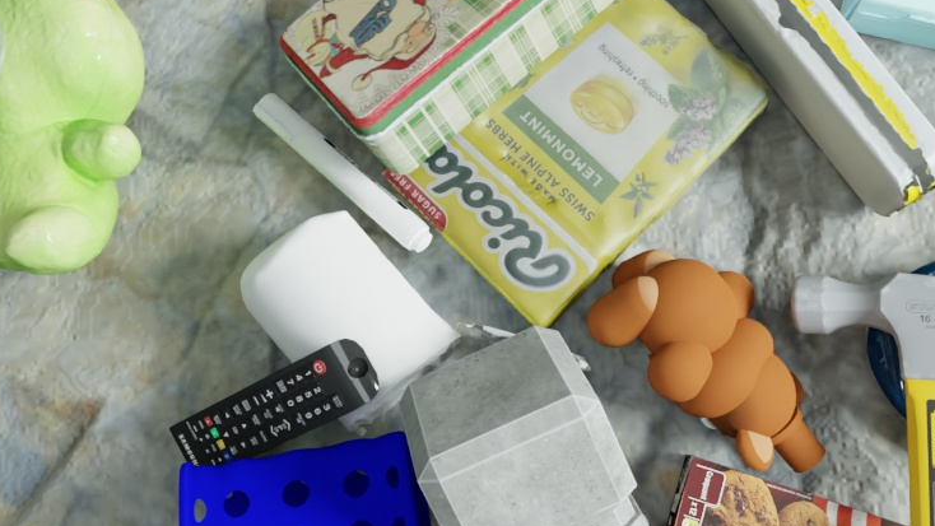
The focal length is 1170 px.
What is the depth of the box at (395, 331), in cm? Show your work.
Opposite edges: (296, 225), (422, 373)
True size ≈ 10.1 cm
Size in pixels = √((422 - 296)² + (373 - 225)²) = 194 px
Distance = focal length × true size / size in pixels = 1170 × 10.1 / 194 = 60.9 cm
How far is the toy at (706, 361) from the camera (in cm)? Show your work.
Opposite edges: (612, 278), (824, 452)
True size ≈ 13.8 cm
Size in pixels = √((824 - 612)² + (452 - 278)²) = 274 px
Distance = focal length × true size / size in pixels = 1170 × 13.8 / 274 = 58.9 cm
